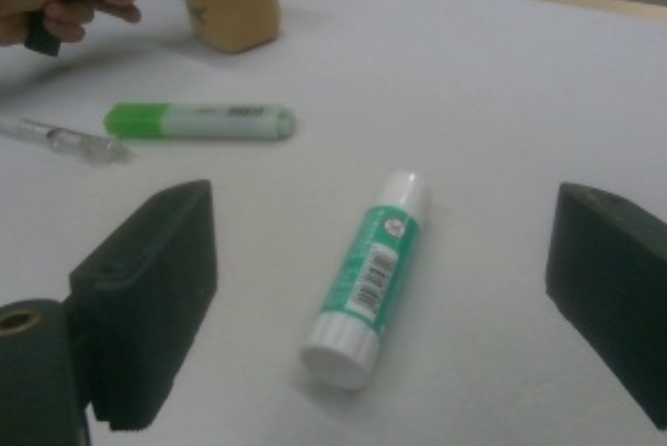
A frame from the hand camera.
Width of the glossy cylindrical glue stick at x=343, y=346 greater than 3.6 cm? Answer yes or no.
no
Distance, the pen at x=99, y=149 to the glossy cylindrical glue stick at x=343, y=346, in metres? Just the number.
0.218
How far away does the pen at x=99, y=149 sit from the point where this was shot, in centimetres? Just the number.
30.1
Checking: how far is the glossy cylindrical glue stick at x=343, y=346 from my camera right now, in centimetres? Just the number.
16.0
